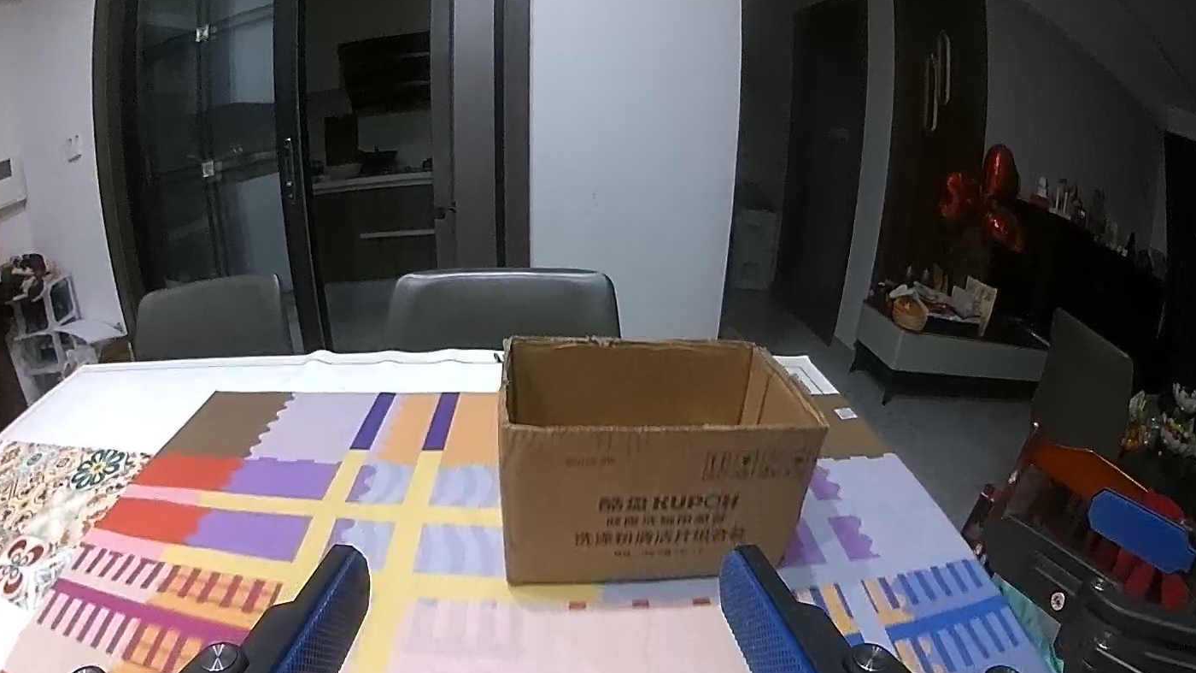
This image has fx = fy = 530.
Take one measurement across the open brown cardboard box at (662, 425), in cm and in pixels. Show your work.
True span ~ 20.5 cm
Opposite edges: (660, 340), (666, 579)
Apparent span = sqrt((666 - 660)**2 + (579 - 340)**2) = 239 px
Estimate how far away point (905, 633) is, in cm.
33.4
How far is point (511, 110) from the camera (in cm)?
126.3
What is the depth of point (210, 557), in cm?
41.0
